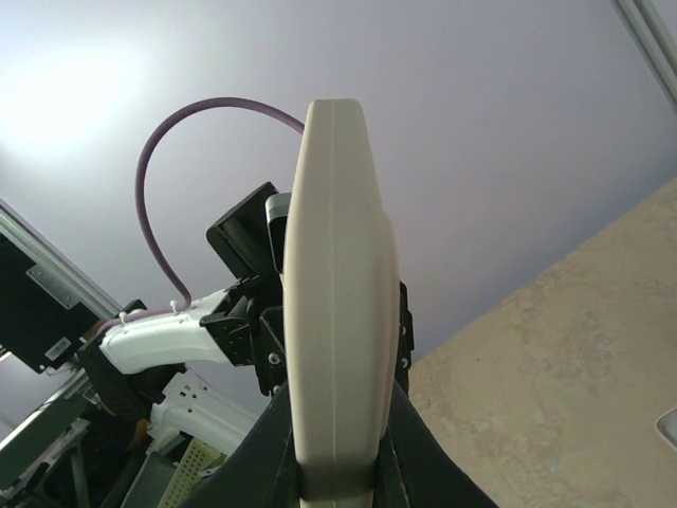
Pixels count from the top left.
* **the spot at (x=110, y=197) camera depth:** 74.9 cm
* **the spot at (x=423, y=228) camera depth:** 75.5 cm
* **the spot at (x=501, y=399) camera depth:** 57.2 cm
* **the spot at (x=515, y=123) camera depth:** 69.0 cm
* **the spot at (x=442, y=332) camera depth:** 82.3 cm
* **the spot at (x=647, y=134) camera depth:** 69.1 cm
